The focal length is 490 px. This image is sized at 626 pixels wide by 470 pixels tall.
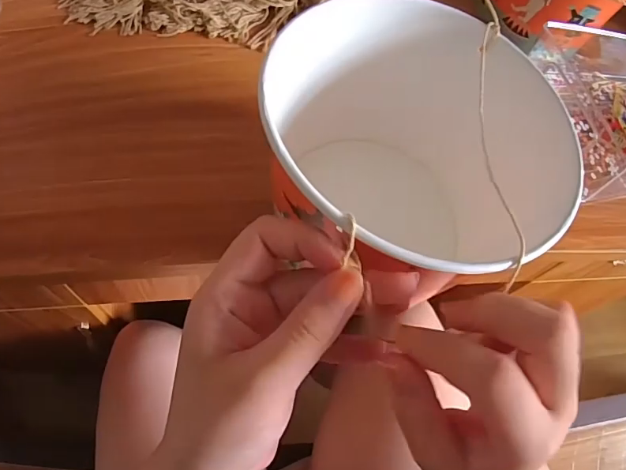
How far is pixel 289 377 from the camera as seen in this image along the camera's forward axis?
0.184 metres

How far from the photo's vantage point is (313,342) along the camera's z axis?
184 millimetres

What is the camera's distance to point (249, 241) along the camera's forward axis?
203 mm

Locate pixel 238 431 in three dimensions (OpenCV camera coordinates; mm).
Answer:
(-30, 79, 183)

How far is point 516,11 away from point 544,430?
414mm

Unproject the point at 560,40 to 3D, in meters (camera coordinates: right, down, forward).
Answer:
(0.251, -0.205, 0.421)

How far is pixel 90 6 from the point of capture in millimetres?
385

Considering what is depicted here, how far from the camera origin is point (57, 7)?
388 millimetres

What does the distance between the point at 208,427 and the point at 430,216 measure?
0.229 metres

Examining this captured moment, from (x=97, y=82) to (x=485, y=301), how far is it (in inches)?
13.24

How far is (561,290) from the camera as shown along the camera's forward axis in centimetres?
65.0

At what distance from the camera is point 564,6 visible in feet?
1.257

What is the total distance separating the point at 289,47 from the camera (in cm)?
21.8

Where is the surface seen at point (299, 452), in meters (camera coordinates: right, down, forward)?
(-0.016, 0.262, 0.545)

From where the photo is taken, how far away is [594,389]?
1.275m

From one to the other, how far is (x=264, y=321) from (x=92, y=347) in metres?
0.451
